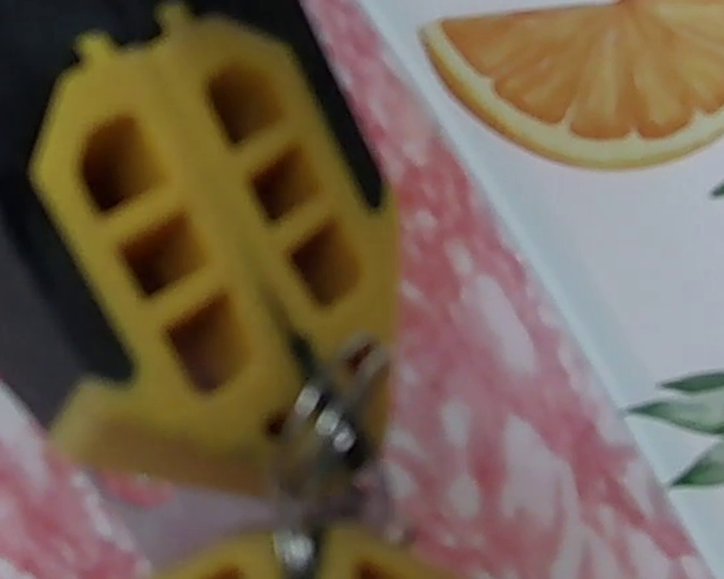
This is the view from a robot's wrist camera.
The camera's distance to the spot at pixel 155,208 comes out to 10.0cm.
Relative to the camera, the spot at pixel 271,59 sits at a depth of 11.4cm.
Straight-line distance, the spot at pixel 665,502 to the spot at pixel 423,360: 26.6cm.
The spot at pixel 665,502 appears at a camera distance of 71.2cm.
The depth of the spot at pixel 470,364 is 65.3cm.
The distance between the lens and the spot at pixel 197,450 is 10.7cm.
The camera is separated from the spot at pixel 423,360 by 63.0cm.
The camera is separated from the spot at pixel 351,384 by 11.6cm.
